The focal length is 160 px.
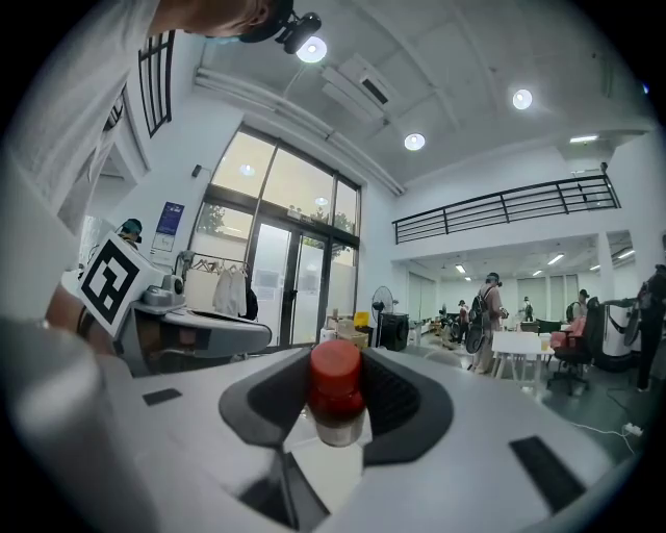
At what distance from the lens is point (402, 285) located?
491.3 cm

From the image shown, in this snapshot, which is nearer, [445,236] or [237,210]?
[237,210]

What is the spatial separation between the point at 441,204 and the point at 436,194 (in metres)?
0.416

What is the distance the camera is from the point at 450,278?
6.173 meters

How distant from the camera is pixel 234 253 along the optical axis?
2301mm

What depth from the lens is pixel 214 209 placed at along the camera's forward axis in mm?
2103

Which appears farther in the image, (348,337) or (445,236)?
(445,236)

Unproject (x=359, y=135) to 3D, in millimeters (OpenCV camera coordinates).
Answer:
(654, -3818, 3643)

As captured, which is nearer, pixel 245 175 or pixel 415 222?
pixel 245 175

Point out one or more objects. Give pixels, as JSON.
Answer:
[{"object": "small bottle", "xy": [335, 411]}]

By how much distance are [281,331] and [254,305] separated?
0.895m

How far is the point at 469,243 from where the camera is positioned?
9.789 ft

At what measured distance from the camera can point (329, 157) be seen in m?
3.448

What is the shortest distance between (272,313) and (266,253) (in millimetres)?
1073

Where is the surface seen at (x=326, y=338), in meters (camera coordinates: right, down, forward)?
(-0.181, 1.215, 2.660)

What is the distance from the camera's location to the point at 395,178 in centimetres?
469.9

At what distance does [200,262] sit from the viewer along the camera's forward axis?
1774 mm

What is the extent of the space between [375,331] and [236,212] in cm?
370.5
